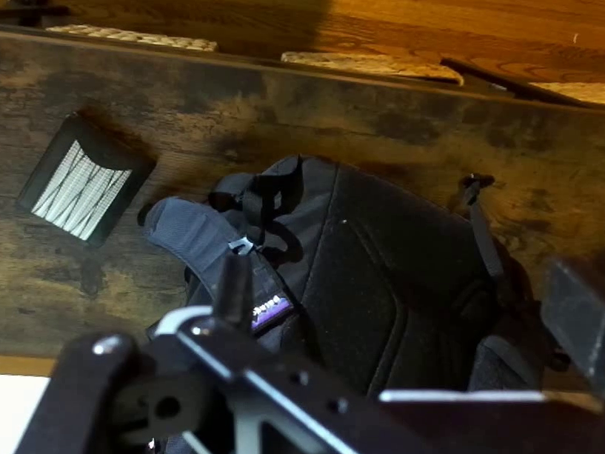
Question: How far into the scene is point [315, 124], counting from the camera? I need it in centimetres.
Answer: about 54.9 centimetres

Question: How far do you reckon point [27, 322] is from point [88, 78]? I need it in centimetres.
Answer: about 28.7 centimetres

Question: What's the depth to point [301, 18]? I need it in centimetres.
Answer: about 124.3 centimetres

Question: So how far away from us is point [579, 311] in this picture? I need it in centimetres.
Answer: about 14.1 centimetres

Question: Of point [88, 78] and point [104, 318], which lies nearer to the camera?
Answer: point [88, 78]

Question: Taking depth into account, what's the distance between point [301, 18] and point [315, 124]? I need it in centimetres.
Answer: about 78.7 centimetres

